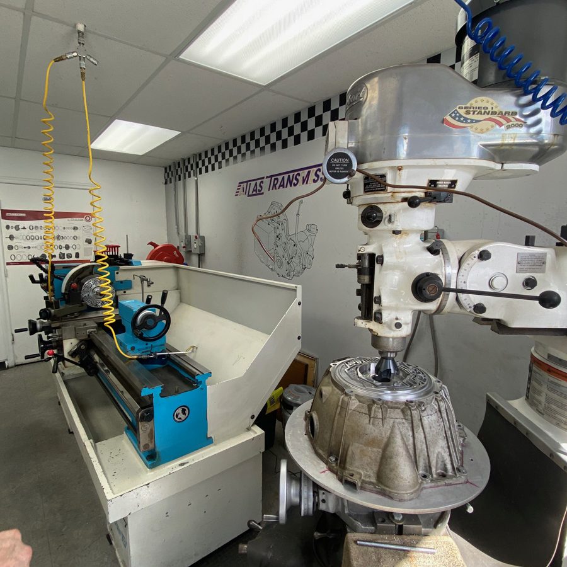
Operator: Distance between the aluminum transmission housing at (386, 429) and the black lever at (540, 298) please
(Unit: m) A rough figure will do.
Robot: 0.48 m.
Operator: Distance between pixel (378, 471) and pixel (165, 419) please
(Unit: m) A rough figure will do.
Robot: 0.82 m.
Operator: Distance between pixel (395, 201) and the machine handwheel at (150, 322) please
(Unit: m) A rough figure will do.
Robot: 1.14 m.
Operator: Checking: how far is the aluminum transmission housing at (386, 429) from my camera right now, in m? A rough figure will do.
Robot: 0.88 m.
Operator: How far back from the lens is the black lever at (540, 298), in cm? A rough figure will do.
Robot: 91 cm.
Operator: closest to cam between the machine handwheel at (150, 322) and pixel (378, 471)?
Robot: Pixel (378, 471).
